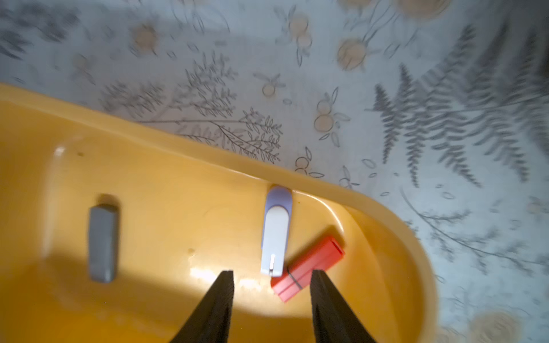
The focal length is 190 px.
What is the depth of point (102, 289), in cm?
15.1
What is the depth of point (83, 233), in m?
0.15
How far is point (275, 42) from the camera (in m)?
0.13
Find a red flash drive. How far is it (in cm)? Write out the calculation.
Pixel: (326, 253)
Endpoints: (275, 292), (338, 244)
Apparent size = √((338 − 275)² + (292 − 244)²) = 79 px
Actual size ≈ 5.6 cm
Depth = focal length × actual size ÷ apparent size = 190 × 5.6 ÷ 79 = 13.5 cm
